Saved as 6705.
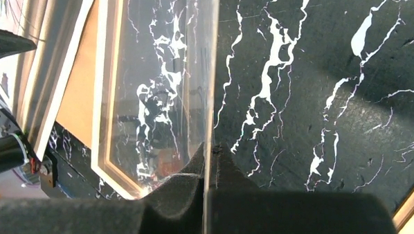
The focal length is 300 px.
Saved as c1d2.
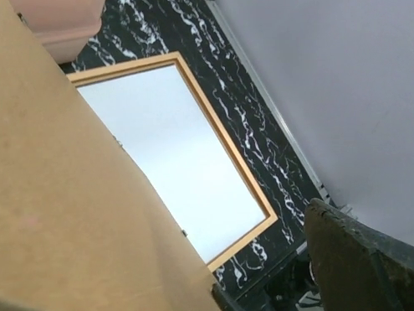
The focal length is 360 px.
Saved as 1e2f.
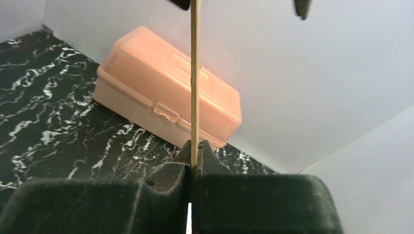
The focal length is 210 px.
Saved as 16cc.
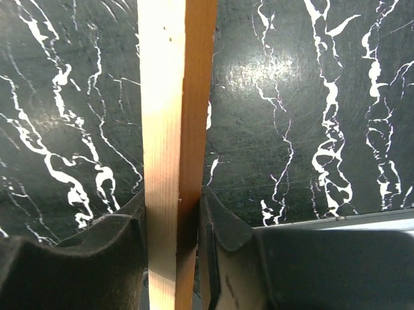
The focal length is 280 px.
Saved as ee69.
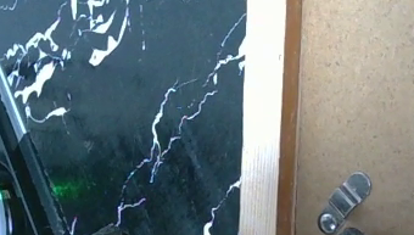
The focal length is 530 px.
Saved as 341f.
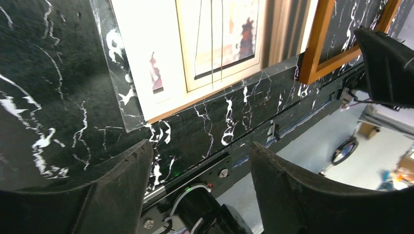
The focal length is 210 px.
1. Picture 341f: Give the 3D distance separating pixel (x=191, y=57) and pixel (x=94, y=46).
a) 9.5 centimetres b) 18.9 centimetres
a
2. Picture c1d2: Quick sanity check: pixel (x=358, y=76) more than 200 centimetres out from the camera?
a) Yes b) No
b
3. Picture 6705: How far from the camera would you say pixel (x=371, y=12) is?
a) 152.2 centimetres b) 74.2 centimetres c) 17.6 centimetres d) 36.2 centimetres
c
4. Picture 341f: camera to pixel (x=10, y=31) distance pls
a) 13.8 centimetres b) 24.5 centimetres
a
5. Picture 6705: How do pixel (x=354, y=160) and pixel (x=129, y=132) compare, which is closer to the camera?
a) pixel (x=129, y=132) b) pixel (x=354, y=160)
b
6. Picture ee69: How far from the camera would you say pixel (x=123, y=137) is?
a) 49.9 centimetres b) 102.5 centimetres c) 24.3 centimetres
c
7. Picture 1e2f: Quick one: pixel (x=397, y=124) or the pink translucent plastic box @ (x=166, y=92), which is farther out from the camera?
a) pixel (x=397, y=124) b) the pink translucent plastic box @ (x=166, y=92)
a
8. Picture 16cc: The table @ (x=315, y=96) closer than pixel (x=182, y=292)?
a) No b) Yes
a
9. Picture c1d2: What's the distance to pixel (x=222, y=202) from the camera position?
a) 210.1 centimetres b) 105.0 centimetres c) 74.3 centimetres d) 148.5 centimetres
c
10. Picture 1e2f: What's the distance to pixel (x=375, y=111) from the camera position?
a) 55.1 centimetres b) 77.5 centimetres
b
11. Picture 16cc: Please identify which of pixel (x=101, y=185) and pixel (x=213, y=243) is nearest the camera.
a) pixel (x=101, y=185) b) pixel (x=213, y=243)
b
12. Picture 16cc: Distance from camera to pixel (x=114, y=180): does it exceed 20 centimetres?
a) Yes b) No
a
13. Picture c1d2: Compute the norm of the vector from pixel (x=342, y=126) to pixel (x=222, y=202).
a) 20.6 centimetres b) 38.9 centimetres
b
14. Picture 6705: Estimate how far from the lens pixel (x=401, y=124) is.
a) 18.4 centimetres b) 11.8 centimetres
a
